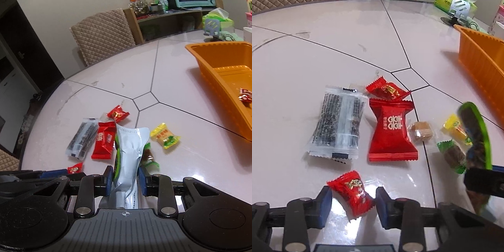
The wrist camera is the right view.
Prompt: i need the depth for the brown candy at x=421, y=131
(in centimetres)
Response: approx. 21.4 centimetres

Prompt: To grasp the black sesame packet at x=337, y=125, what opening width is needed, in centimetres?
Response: approx. 4.1 centimetres

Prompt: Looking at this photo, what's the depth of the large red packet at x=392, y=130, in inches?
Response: approx. 7.5 inches

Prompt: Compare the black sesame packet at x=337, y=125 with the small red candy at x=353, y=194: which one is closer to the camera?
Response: the small red candy

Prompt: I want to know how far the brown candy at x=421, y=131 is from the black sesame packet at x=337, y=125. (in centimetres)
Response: approx. 9.5 centimetres

